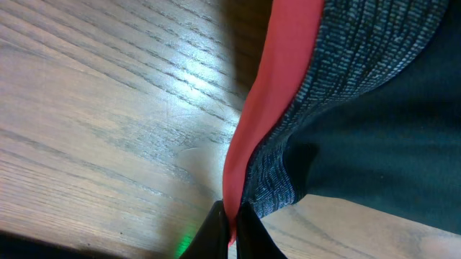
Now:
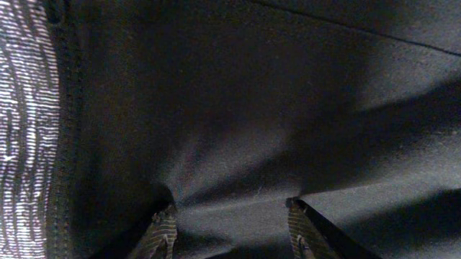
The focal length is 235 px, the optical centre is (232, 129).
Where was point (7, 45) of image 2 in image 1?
out of view
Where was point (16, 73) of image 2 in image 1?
out of view
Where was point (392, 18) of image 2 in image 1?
out of view
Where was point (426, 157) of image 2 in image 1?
out of view
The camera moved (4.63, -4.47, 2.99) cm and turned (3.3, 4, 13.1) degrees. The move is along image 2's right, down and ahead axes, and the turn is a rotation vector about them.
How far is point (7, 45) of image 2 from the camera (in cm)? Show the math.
Match in image 1: out of view, so can't triangulate
Estimated depth ≈ 5.8 cm
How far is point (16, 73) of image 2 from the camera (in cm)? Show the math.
Match in image 1: out of view, so can't triangulate
Estimated depth ≈ 6.1 cm
